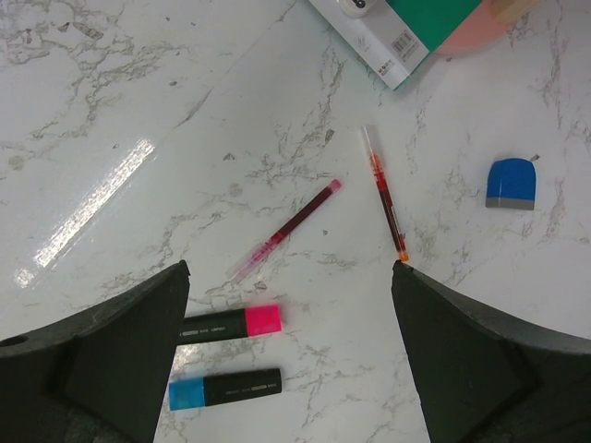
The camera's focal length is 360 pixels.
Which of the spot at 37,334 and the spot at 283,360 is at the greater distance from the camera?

the spot at 283,360

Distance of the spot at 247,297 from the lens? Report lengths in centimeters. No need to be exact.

35 centimeters

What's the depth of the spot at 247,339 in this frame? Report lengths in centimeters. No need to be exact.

35 centimeters

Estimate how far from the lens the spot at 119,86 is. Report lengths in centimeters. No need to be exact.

33 centimeters

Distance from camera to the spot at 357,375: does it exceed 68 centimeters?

nope

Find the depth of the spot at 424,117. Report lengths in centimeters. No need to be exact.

37 centimeters

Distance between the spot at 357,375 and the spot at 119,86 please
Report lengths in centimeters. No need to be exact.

36 centimeters

